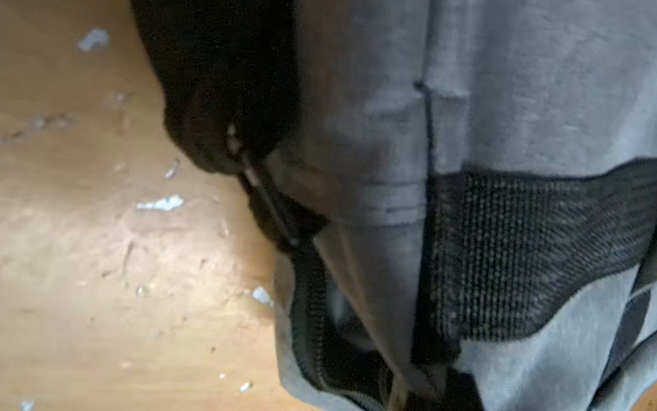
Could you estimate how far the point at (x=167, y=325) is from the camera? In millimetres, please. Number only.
163
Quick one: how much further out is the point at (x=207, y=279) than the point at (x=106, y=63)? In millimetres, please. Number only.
38
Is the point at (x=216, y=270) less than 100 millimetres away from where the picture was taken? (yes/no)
No
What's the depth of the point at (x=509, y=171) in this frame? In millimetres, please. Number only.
84
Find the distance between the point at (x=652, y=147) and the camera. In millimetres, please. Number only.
102
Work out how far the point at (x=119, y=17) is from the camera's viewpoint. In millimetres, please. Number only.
120
